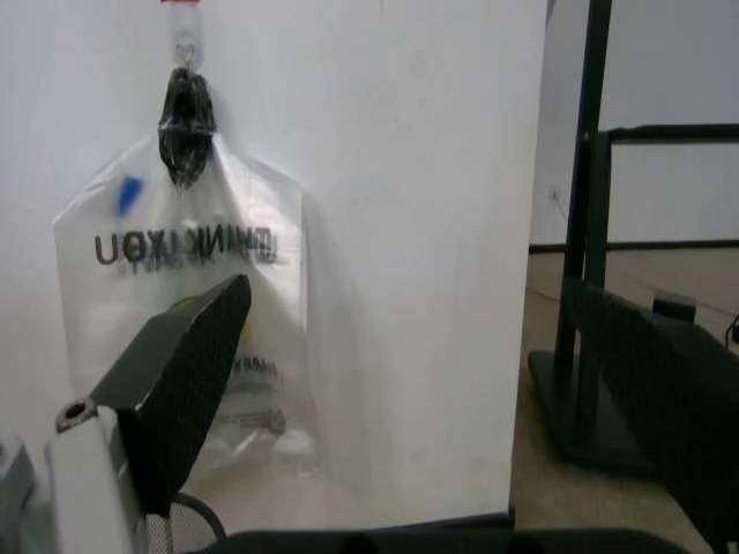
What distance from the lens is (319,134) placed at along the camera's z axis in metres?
0.516

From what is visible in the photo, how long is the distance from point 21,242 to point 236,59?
1.107 feet

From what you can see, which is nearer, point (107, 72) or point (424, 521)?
point (107, 72)

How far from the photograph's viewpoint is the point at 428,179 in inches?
21.43

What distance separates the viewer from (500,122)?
1.796 ft

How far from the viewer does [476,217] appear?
562 millimetres

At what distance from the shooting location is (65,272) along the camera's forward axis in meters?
0.479

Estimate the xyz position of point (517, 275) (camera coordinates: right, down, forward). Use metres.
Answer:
(0.235, -0.006, 0.584)

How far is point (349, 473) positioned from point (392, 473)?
68 millimetres

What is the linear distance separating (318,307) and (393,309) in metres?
0.111

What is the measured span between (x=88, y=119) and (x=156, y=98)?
89 millimetres

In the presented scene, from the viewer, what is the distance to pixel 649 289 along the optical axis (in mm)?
1678

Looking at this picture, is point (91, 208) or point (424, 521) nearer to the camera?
point (91, 208)

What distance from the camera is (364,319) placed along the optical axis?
557mm

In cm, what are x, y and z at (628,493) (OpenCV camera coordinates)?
(49.1, 30.0, 69.8)

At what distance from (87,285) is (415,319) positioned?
445 mm

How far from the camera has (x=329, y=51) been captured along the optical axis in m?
0.504

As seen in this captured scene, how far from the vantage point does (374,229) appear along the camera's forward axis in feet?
1.781

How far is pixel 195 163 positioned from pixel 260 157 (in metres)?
0.082

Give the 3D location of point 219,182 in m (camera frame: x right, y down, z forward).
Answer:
(-0.191, -0.095, 0.485)
